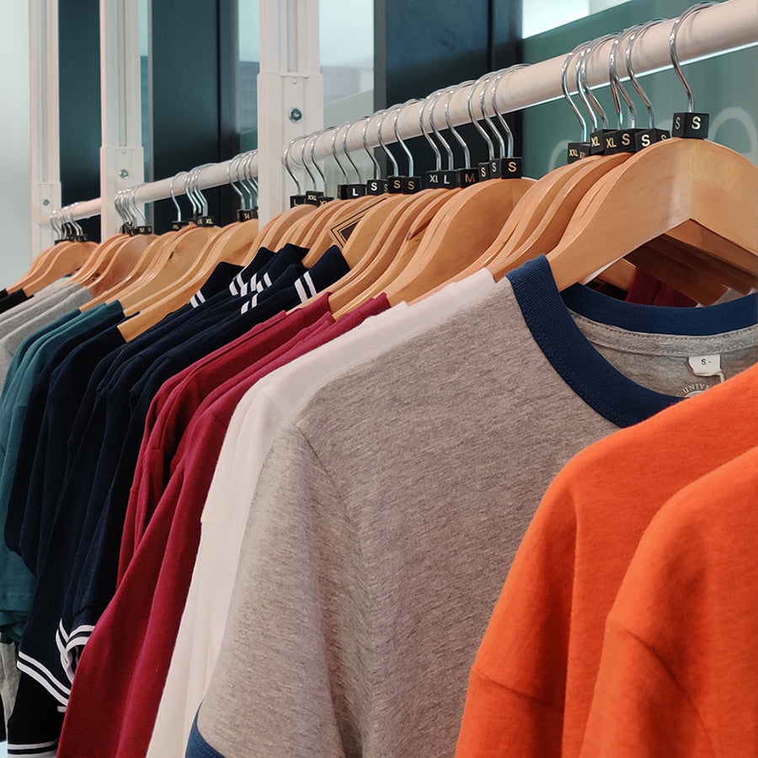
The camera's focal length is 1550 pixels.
the depth at the hanger hook seen at (631, 67), in cm? No need to be exact.
110 centimetres from the camera.
